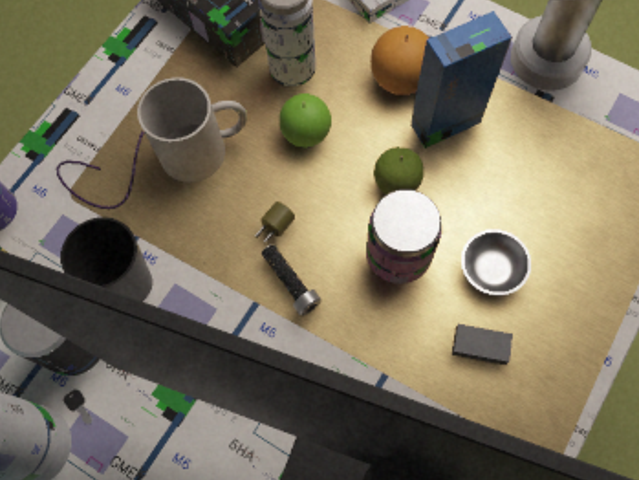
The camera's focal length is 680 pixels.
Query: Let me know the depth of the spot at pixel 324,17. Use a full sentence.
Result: Along the camera's viewing axis, the spot at pixel 324,17 is 937 mm out.
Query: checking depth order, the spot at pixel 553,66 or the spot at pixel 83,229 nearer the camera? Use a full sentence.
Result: When the spot at pixel 553,66 and the spot at pixel 83,229 are compared by distance to the camera, the closer is the spot at pixel 83,229.
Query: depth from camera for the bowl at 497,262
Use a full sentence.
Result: From the viewpoint of this photo, the bowl at 497,262 is 796 mm away.
